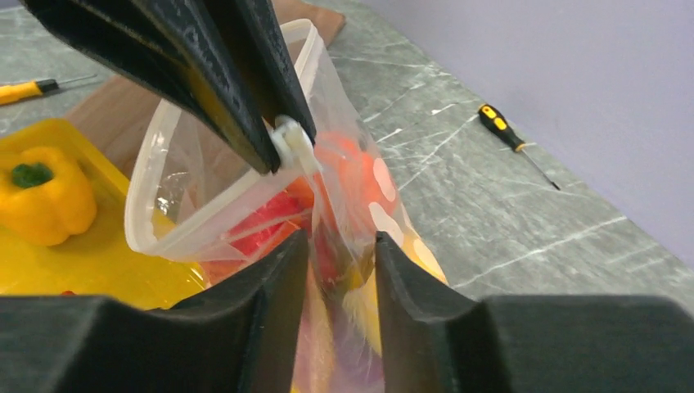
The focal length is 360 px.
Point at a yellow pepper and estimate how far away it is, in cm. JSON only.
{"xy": [47, 192], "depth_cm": 29.2}
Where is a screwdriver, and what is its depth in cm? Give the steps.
Pixel: (493, 119)
Endpoints: (480, 107), (557, 185)
Size in pixels = √((557 - 480)² + (185 - 107)²) = 110 px
Actual size ≈ 15.1 cm
Depth = focal length · actual size / size in pixels = 360 · 15.1 / 110 = 49.4 cm
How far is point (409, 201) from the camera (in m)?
0.432
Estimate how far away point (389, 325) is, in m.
0.092
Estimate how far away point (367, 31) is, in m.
0.629
